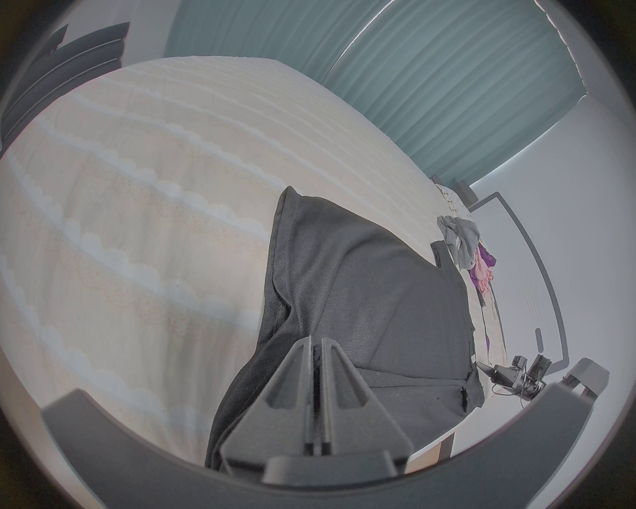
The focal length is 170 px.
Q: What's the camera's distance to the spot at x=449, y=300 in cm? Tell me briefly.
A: The spot at x=449, y=300 lies at roughly 32.9 centimeters from the camera.
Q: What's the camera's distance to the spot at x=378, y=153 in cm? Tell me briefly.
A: The spot at x=378, y=153 lies at roughly 53.4 centimeters from the camera.
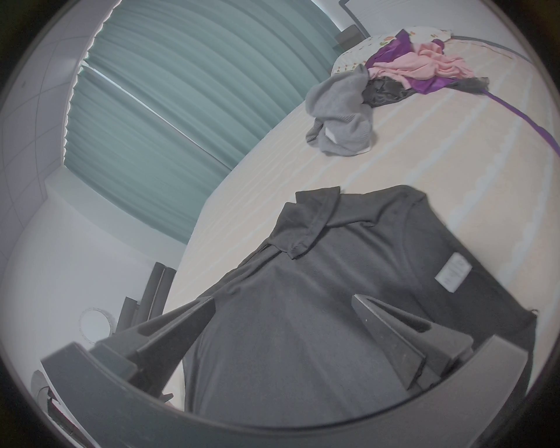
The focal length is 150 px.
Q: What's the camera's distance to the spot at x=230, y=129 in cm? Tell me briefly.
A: The spot at x=230, y=129 lies at roughly 125.8 centimeters from the camera.
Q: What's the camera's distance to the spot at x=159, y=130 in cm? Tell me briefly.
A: The spot at x=159, y=130 lies at roughly 114.0 centimeters from the camera.
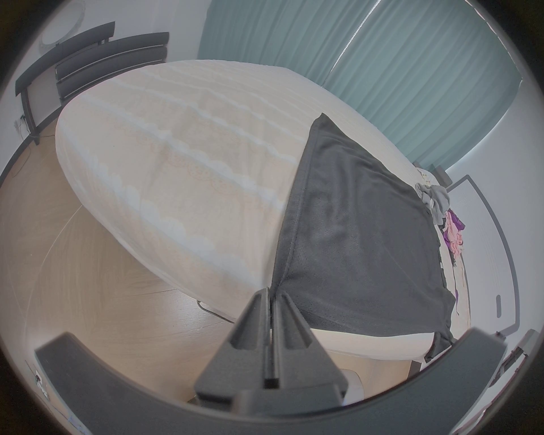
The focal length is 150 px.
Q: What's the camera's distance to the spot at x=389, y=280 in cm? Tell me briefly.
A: The spot at x=389, y=280 lies at roughly 16.0 centimeters from the camera.
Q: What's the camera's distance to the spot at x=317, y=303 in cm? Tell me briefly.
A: The spot at x=317, y=303 lies at roughly 11.7 centimeters from the camera.
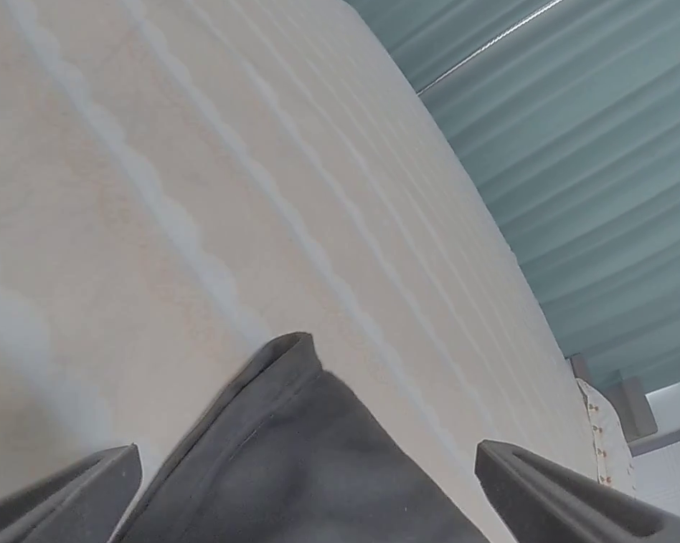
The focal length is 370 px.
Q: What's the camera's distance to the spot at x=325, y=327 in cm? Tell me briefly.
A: The spot at x=325, y=327 lies at roughly 20.7 centimeters from the camera.
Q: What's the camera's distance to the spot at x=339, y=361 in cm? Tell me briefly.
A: The spot at x=339, y=361 lies at roughly 20.5 centimeters from the camera.
